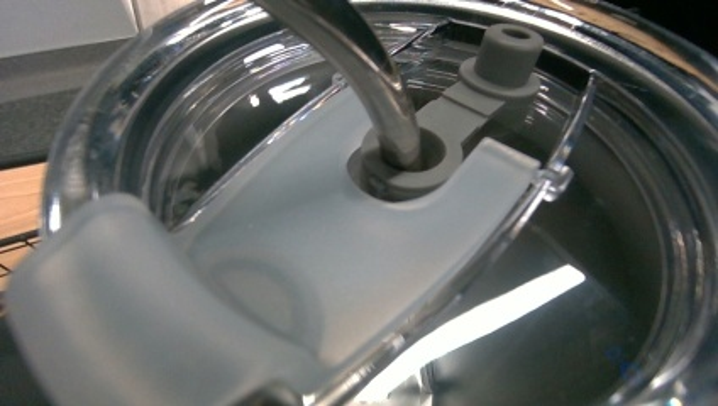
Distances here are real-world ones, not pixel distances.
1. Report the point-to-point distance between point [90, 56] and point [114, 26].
approximately 0.5 ft
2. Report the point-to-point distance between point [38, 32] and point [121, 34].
approximately 0.8 ft
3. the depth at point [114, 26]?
approximately 4.3 ft
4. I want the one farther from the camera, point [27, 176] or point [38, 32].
point [38, 32]
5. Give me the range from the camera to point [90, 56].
approximately 4.3 ft
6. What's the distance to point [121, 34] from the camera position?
approximately 4.4 ft
